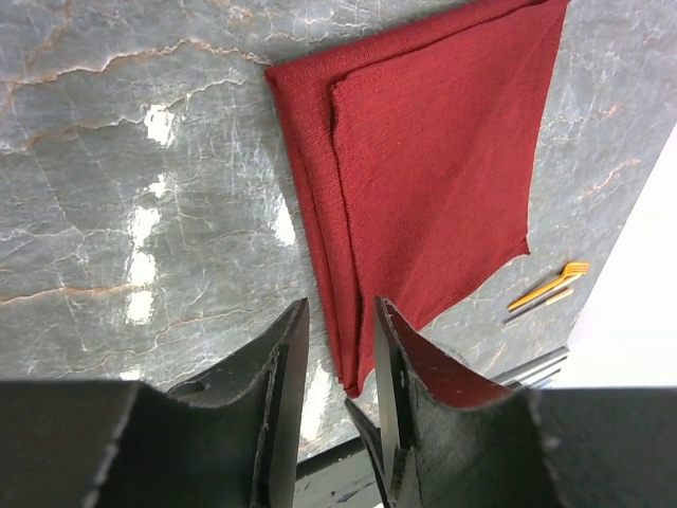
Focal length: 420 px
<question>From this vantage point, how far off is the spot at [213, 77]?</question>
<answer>18.1 centimeters.</answer>
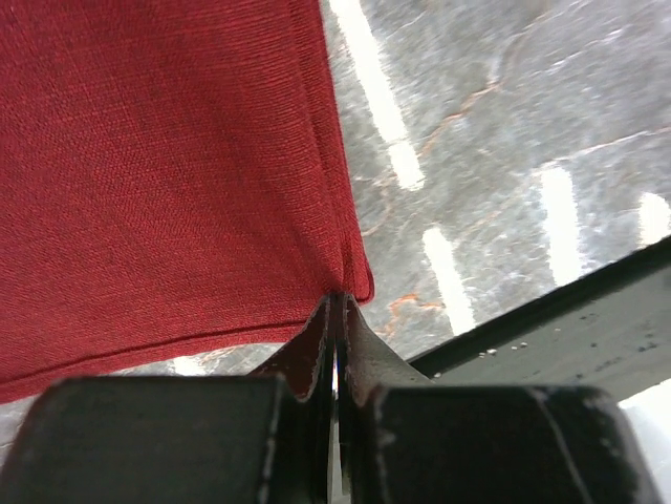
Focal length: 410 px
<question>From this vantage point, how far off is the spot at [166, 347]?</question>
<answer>17.1 centimeters.</answer>
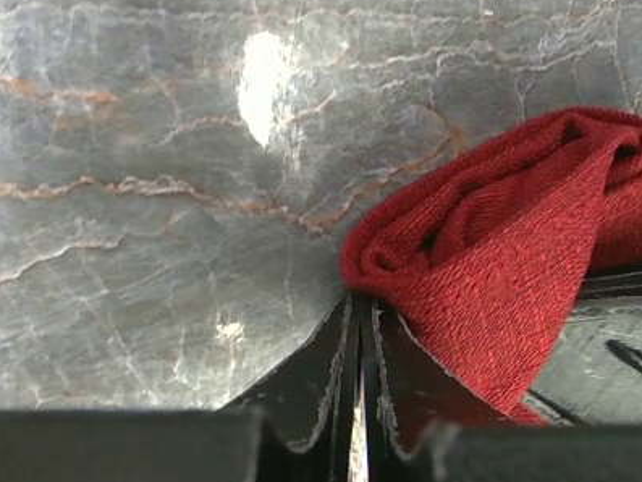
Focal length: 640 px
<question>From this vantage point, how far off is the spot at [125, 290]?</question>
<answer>13.2 centimeters.</answer>
